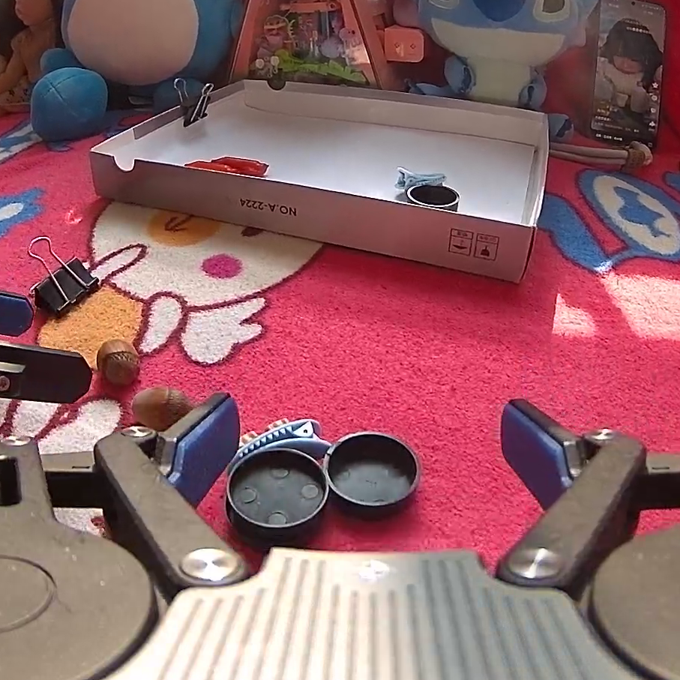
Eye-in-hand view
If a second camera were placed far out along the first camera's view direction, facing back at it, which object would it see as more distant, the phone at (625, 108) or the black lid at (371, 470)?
the black lid
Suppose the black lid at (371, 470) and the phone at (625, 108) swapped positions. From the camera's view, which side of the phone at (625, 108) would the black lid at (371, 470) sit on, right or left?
right
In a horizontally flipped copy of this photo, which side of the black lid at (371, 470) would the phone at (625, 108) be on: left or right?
left
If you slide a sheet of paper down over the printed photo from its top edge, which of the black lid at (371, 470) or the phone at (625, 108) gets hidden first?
the phone
